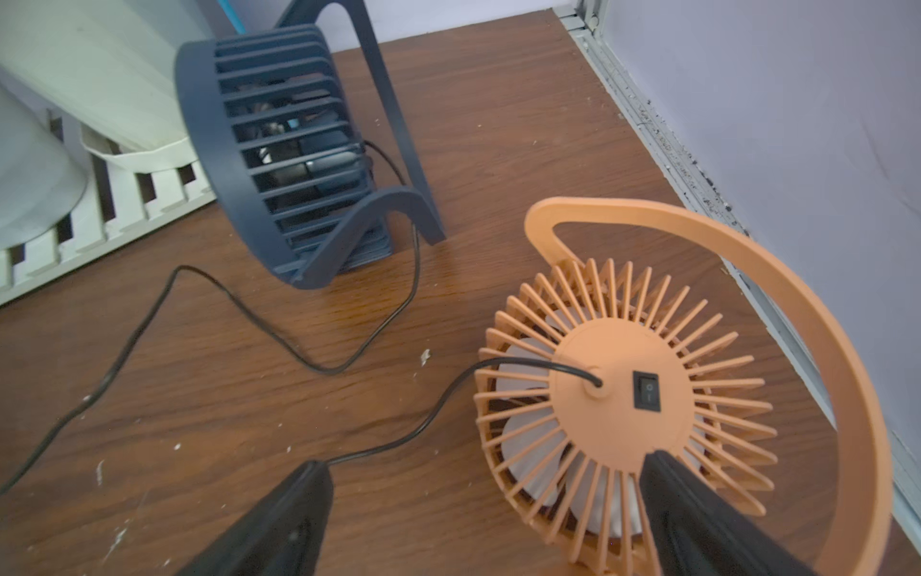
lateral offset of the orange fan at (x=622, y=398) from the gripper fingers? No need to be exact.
Right 6 centimetres
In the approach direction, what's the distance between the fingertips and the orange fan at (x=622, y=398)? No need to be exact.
4 centimetres
